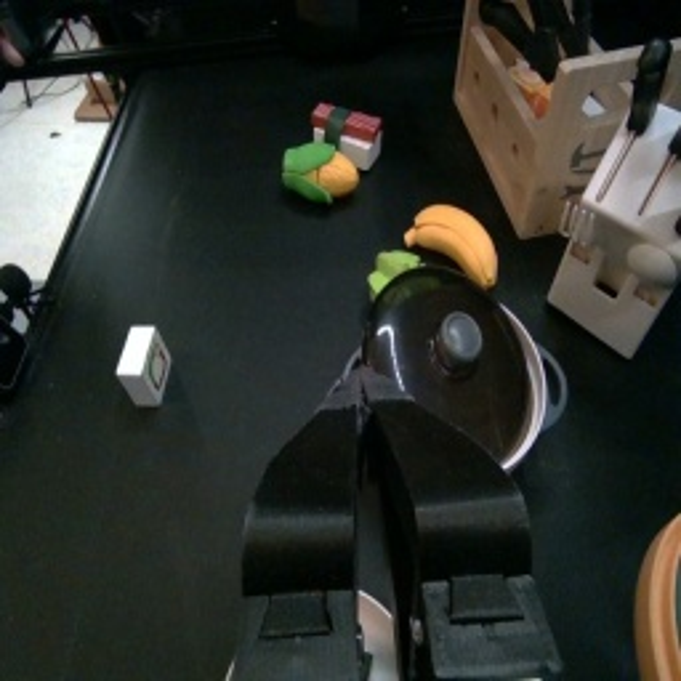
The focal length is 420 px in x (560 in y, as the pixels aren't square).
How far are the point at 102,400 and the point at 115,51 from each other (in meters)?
0.49

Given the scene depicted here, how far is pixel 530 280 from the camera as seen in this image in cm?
40.8

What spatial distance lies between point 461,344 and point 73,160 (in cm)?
200.8

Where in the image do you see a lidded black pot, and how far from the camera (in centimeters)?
(458,363), 27.5 centimeters

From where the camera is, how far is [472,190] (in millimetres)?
473

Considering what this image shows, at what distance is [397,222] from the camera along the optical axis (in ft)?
1.48

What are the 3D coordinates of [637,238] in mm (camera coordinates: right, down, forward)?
(211, -54, 296)

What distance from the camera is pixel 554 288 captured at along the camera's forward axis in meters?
0.38

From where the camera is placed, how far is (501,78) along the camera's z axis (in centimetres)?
42.3

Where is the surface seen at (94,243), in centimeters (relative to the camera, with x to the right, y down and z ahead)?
(-27.2, -7.8, 45.3)

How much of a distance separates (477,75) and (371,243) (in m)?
0.20

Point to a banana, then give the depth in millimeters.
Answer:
(450, 240), 395 millimeters

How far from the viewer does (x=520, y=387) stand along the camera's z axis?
29.5 centimetres

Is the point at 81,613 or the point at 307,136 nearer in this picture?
the point at 81,613

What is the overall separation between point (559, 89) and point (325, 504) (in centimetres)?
37.3

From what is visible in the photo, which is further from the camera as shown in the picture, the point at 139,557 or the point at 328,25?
the point at 328,25

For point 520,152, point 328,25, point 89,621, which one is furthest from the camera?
point 328,25

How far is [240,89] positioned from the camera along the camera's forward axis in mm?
598

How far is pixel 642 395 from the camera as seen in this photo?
0.35m
